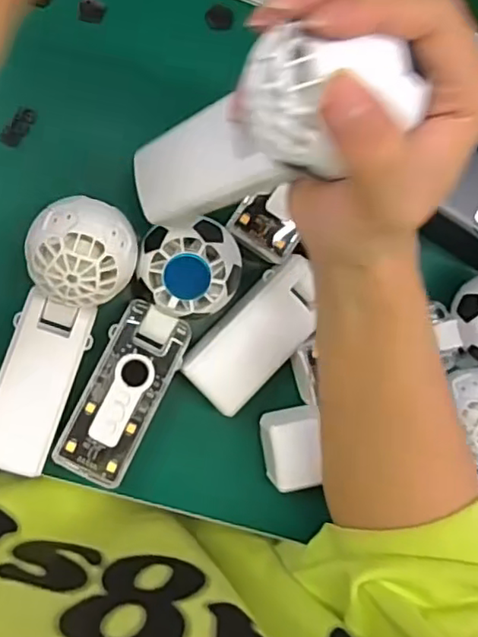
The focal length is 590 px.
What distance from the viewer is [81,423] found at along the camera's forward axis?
0.367 meters

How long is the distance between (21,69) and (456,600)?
1.311 ft

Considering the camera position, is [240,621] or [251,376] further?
[251,376]

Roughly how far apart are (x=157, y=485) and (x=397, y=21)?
33.4 centimetres

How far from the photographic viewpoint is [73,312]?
0.357 meters

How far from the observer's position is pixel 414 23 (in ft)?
0.613

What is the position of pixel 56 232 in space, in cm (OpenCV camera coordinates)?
(-10.0, -4.7, 31.2)

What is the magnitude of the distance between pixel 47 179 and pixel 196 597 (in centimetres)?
27.4

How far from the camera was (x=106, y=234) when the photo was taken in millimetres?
319

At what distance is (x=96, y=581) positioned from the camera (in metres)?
0.331

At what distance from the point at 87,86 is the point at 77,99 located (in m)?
0.013

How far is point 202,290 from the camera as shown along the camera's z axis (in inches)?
13.78

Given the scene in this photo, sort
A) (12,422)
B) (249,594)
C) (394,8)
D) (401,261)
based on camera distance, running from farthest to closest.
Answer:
(249,594)
(12,422)
(401,261)
(394,8)

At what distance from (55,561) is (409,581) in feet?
0.618

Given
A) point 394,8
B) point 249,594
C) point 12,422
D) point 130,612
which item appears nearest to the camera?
point 394,8

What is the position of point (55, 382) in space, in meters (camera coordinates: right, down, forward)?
(-0.112, 0.038, 0.358)

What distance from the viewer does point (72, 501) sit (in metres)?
0.414

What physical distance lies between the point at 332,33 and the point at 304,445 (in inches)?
10.19

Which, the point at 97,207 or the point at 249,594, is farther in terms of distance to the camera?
the point at 249,594

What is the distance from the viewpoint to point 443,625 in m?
0.324

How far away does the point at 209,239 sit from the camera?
0.343 metres

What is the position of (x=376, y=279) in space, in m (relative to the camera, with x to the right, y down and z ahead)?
(0.057, -0.018, 0.262)
